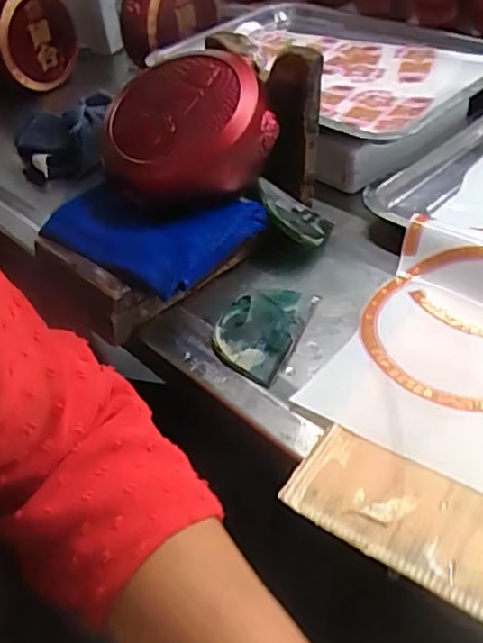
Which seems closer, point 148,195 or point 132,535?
point 132,535

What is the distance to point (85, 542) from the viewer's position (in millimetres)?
280

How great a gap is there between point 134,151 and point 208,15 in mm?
420

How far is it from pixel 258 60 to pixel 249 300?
0.201 m

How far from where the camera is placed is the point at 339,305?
45.4cm

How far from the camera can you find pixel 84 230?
476 mm

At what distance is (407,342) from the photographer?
1.437ft

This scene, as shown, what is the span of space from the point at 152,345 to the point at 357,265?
17.7 centimetres

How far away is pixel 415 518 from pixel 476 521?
30 mm

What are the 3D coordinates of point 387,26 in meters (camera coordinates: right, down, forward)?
(0.168, -0.340, 0.694)

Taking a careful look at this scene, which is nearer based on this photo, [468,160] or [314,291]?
[314,291]

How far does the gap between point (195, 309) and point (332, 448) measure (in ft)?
0.537

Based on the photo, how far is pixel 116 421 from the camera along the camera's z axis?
1.042 feet

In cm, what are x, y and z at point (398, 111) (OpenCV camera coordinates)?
(14.9, -19.9, 57.3)

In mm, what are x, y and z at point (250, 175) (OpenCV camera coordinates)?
(7, -115, 472)

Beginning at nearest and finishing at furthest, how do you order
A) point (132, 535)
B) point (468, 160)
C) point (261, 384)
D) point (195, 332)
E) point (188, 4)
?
point (132, 535)
point (261, 384)
point (195, 332)
point (468, 160)
point (188, 4)

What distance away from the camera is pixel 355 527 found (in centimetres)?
32.2

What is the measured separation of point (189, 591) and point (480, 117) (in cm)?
54.4

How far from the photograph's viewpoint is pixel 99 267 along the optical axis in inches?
17.73

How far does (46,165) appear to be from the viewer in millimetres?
627

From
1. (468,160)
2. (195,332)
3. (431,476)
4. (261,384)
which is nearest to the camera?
(431,476)

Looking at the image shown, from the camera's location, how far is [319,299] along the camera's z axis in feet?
1.522

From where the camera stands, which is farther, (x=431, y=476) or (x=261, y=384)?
(x=261, y=384)
